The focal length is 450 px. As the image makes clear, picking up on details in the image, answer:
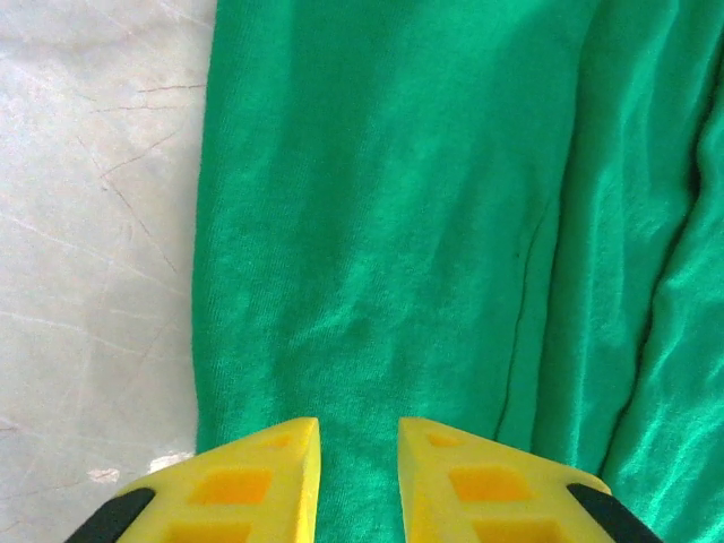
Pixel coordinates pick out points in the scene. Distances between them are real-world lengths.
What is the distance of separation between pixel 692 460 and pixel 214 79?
227mm

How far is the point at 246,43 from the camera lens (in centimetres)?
10.3

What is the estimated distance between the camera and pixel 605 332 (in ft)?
0.513

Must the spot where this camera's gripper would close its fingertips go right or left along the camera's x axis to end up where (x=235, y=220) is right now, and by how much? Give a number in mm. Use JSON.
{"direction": "left", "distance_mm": 30}

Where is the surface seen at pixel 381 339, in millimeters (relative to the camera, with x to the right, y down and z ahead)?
(8, 19, 128)

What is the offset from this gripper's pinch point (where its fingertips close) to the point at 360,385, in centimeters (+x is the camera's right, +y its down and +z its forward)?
(0.1, -0.3, 3.5)

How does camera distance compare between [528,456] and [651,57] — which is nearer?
[528,456]

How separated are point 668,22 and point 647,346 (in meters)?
0.112

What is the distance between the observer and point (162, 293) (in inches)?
4.32

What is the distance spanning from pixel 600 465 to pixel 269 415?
0.429 ft

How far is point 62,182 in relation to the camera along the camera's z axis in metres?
0.099

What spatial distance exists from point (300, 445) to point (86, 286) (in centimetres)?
6.6

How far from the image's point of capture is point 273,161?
0.110 m

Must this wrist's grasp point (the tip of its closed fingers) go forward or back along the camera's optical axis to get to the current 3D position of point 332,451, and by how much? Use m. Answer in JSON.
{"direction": "forward", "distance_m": 0.034}

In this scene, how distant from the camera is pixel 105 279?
0.345 ft

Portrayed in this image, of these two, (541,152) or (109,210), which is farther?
(541,152)

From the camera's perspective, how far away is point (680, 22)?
14.6 centimetres

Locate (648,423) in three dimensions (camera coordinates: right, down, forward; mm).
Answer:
(112, 57, 167)

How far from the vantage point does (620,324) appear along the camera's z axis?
0.159 m

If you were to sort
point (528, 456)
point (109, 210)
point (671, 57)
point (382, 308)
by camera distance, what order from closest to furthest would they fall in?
point (528, 456) < point (109, 210) < point (382, 308) < point (671, 57)

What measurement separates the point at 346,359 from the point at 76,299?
69mm

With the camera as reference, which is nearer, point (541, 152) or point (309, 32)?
point (309, 32)

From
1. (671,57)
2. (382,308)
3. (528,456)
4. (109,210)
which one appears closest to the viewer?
(528,456)

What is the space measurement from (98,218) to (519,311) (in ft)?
0.405

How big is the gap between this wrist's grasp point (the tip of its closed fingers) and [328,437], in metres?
0.035

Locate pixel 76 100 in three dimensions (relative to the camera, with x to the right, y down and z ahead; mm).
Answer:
(-62, -38, 97)

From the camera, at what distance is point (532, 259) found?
0.143m
